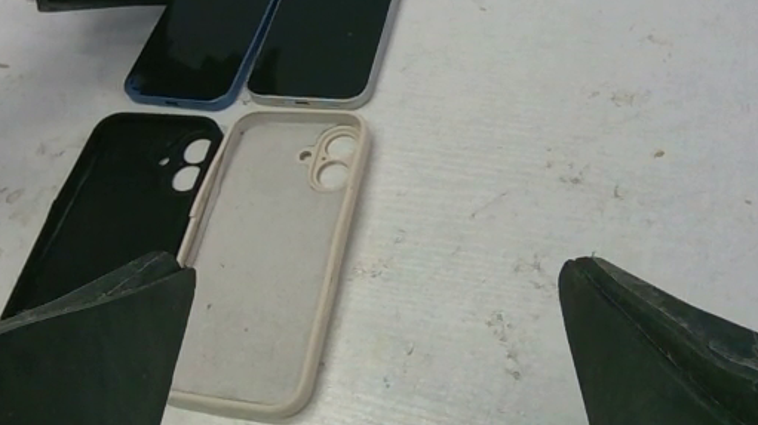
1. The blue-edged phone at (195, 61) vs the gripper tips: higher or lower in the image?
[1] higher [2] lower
[1]
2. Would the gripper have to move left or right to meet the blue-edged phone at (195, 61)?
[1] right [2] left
[2]
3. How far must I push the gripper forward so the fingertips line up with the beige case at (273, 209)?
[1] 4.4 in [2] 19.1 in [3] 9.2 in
[1]
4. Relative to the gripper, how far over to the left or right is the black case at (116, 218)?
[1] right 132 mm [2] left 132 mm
[2]
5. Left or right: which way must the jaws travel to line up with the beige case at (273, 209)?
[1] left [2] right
[1]
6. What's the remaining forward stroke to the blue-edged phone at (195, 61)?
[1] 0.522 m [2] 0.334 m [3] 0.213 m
[3]
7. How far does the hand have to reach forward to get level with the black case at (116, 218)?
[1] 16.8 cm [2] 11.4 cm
[2]
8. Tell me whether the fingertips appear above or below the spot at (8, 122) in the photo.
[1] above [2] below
[2]
